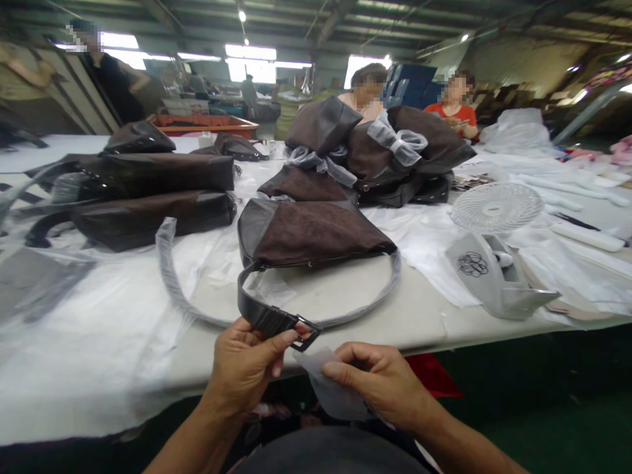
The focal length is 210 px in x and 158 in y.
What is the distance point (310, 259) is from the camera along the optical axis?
38.4 centimetres

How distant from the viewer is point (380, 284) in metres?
0.441

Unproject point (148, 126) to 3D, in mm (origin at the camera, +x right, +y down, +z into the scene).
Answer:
(-548, -480, 635)

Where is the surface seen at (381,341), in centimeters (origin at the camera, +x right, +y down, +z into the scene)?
(10.6, 22.6, 34.5)

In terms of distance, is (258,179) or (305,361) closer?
(305,361)

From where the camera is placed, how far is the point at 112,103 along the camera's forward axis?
6.541ft

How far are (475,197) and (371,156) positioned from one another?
1.003 ft

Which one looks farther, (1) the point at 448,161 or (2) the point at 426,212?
(2) the point at 426,212

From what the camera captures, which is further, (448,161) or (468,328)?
(448,161)

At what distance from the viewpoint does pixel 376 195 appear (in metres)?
0.679

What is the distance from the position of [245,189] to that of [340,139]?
371mm

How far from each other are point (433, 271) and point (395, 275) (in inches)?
4.92

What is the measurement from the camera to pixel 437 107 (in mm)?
1565

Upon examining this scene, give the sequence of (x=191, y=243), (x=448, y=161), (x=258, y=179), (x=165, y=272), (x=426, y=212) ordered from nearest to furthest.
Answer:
(x=165, y=272) < (x=191, y=243) < (x=448, y=161) < (x=426, y=212) < (x=258, y=179)

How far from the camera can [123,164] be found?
1.339ft

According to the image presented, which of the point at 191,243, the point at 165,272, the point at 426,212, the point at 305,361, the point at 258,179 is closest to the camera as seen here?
the point at 305,361

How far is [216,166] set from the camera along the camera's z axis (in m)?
0.520

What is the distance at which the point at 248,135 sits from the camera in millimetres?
1940

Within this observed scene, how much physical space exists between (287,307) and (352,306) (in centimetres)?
11.6

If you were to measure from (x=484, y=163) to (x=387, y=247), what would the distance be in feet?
2.544

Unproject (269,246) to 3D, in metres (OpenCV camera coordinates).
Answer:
(-0.077, 0.022, 0.333)

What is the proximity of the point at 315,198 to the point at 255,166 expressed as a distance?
53.5 cm

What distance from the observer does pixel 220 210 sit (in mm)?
502
